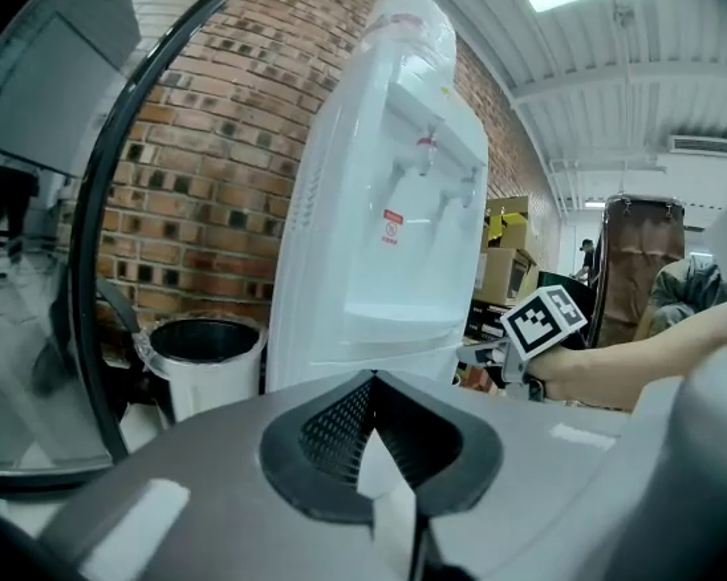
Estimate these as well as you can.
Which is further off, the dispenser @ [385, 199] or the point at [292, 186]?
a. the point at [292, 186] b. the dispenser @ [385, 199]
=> a.
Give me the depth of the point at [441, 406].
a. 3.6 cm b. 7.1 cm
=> b.
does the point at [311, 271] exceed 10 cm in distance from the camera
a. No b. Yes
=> b.
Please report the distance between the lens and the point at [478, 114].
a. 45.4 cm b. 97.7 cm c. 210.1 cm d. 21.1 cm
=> b.
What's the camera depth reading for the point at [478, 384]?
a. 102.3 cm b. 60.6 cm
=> b.
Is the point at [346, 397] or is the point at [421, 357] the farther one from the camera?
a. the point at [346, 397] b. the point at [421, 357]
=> b.
